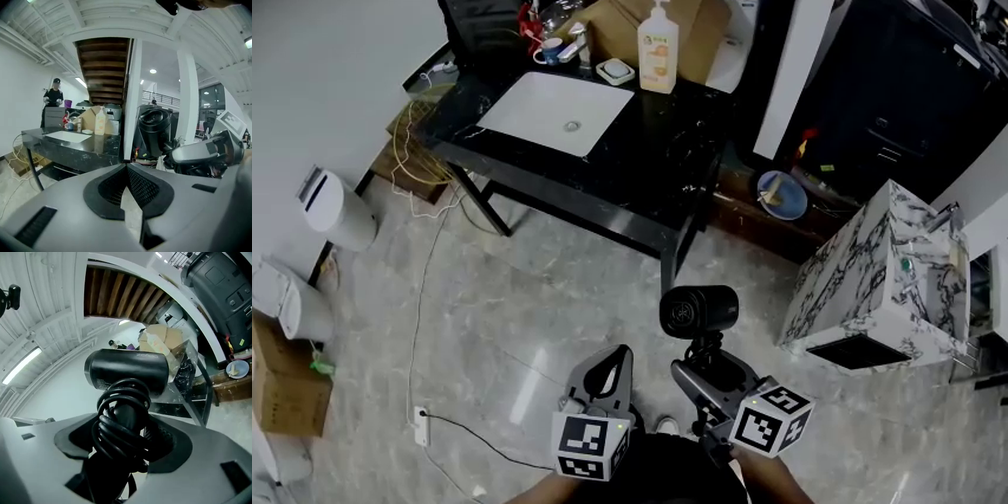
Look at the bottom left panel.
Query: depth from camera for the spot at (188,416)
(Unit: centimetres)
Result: about 57.9 cm
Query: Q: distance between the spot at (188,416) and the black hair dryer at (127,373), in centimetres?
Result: about 80.4 cm
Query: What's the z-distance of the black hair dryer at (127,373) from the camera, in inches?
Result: about 4.3 in
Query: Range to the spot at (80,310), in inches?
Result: about 50.7 in
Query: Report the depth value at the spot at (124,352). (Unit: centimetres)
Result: about 11.5 cm
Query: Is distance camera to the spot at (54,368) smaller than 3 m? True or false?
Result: true
